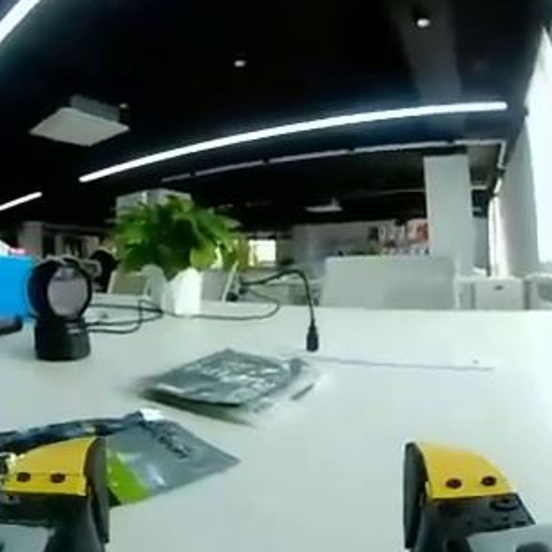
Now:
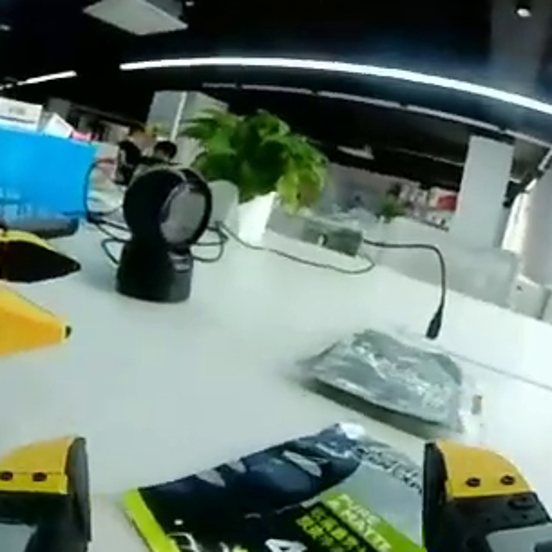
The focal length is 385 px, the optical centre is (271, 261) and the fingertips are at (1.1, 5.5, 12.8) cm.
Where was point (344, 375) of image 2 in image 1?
[167, 382]
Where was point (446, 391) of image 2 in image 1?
[270, 384]
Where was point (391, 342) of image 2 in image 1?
[241, 356]
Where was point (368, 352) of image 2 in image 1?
[209, 365]
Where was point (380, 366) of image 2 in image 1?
[213, 373]
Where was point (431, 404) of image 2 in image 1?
[241, 394]
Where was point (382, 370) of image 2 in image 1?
[213, 376]
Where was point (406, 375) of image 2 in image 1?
[232, 376]
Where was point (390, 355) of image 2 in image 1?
[227, 365]
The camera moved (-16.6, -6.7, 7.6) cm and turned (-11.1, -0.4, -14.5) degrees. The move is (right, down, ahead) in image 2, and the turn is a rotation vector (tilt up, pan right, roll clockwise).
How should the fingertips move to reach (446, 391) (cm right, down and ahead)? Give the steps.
In image 1: (270, 384)
Lens distortion: too large to triangulate
Depth by eye ~ 28.7 cm
Right of the camera ~ 14.7 cm
Down from the camera ~ 11.0 cm
Offset = (right, down, depth) - fingertips = (14.7, 11.0, 28.7) - (1.1, 5.5, 12.8) = (13.6, 5.5, 15.9) cm
Between the fingers? no
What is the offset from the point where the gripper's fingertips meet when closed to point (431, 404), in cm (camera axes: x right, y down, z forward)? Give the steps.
In image 1: (241, 394)
Lens distortion: too large to triangulate
Depth by eye ~ 26.0 cm
Right of the camera ~ 12.2 cm
Down from the camera ~ 10.9 cm
Offset = (right, down, depth) - fingertips = (12.2, 10.9, 26.0) - (1.1, 5.5, 12.8) = (11.1, 5.4, 13.2) cm
Between the fingers? no
